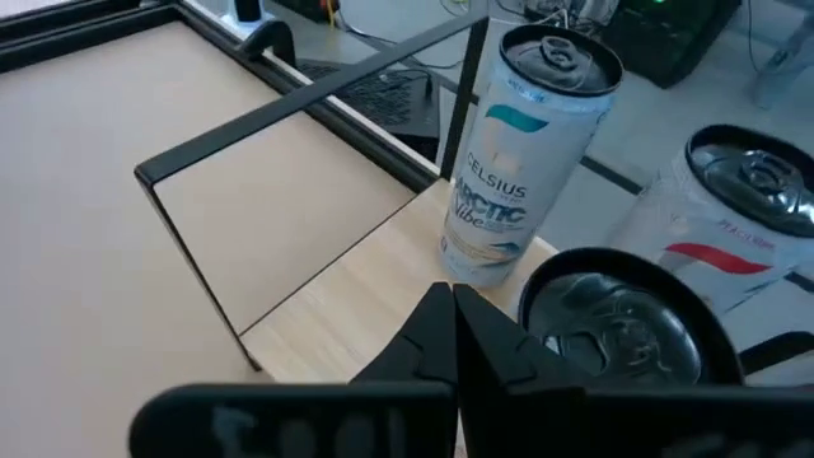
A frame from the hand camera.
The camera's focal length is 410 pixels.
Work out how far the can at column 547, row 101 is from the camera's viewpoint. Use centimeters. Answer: 16.2 centimeters
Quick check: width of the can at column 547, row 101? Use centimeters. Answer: 5.0 centimeters
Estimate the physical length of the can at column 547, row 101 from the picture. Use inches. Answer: 6.0 inches
